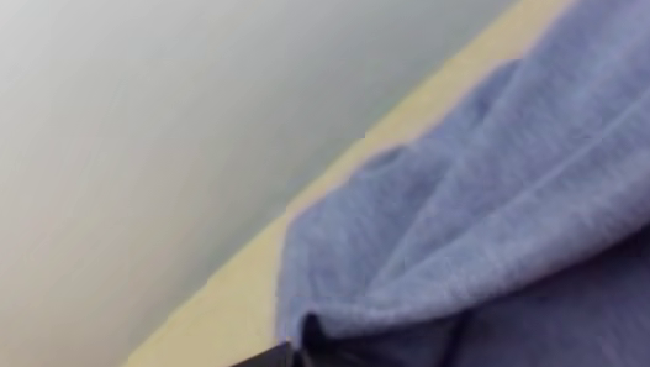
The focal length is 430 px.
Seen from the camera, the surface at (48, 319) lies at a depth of 15.5in.
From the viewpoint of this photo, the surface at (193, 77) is 12.4in away.
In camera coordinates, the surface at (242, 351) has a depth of 7.0in.
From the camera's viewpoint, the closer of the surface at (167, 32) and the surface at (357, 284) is the surface at (357, 284).
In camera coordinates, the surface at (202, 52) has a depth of 12.1in.
